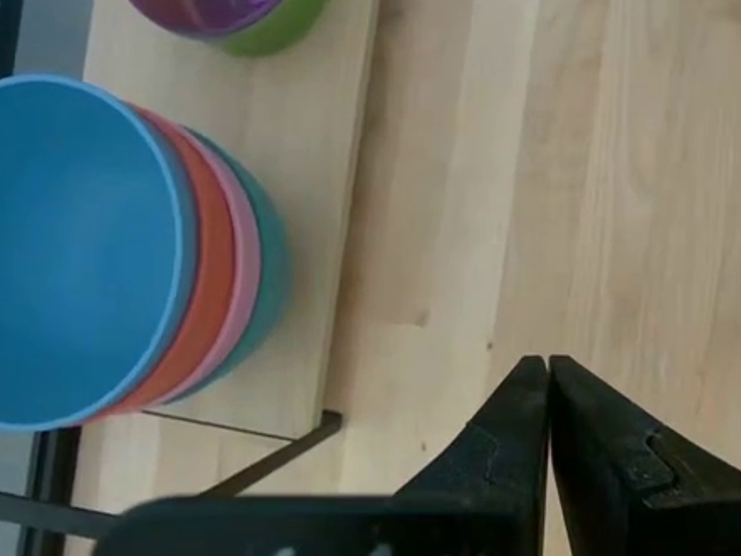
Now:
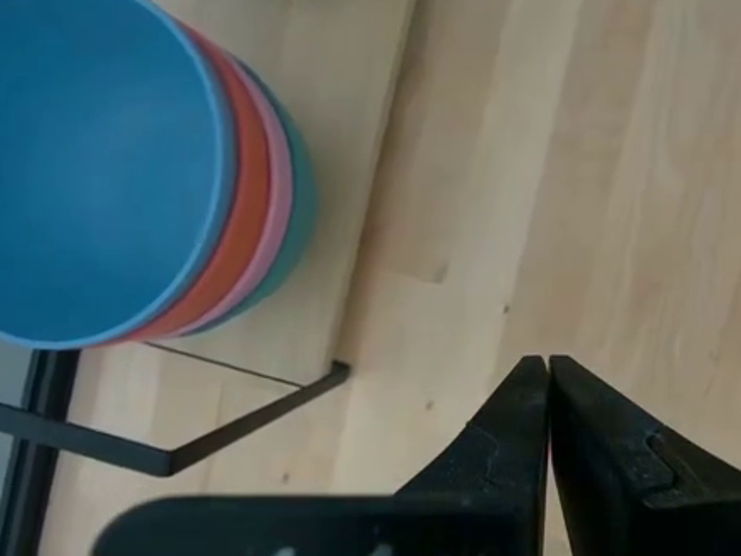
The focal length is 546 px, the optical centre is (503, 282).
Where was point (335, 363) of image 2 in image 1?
[326, 413]
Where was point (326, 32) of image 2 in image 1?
[289, 97]
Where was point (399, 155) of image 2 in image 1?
[372, 205]
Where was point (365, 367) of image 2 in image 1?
[356, 415]
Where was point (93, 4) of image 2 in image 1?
[55, 101]
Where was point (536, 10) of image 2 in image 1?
[491, 54]
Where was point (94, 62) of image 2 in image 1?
[65, 152]
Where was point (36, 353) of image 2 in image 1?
[37, 431]
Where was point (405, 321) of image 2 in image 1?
[392, 367]
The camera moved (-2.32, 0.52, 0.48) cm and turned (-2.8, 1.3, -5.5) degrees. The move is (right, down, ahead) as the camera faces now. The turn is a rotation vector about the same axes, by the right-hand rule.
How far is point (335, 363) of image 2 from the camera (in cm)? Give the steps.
Same point in image 1: (326, 413)
Lens distortion: small
Without the rotation = (326, 413) rotated by (2.8, -1.3, 5.5) degrees = (304, 368)
Disparity in x = 304 - 335 = -31 px
Pixels from centre = 304 - 503 = -199 px
Depth = (focal length × move right - pixels from centre × move ahead) / disparity = (546 × (-2.32) - (-199) × 0.48) / (-31) = (-1266.72 - (-95.52)) / (-31) = -1171.2 / (-31) = 37.8 cm
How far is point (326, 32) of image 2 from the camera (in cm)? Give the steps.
Same point in image 1: (289, 97)
Lens distortion: small
Without the rotation = (289, 97) rotated by (2.8, -1.3, 5.5) degrees = (291, 44)
Disparity in x = 291 - 326 = -35 px
Pixels from centre = 291 - 503 = -212 px
Depth = (focal length × move right - pixels from centre × move ahead) / disparity = (546 × (-2.32) - (-212) × 0.48) / (-35) = (-1266.72 - (-101.76)) / (-35) = -1164.96 / (-35) = 33.3 cm
